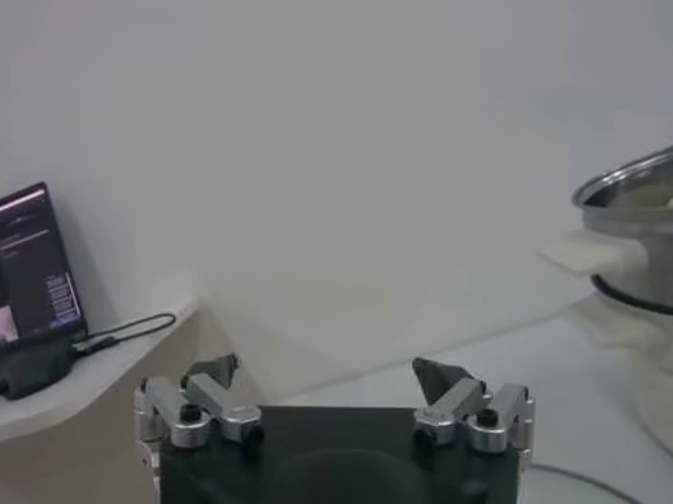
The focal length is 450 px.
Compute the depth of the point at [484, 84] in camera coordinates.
approximately 67.6 centimetres
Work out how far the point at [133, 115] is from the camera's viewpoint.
approximately 71.4 centimetres
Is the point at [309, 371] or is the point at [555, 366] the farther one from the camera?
the point at [309, 371]
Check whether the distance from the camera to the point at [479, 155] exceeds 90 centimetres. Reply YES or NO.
NO
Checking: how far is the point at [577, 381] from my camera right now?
approximately 53.4 centimetres
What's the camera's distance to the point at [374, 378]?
approximately 72.6 centimetres
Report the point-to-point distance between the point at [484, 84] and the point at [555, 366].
approximately 40.4 centimetres
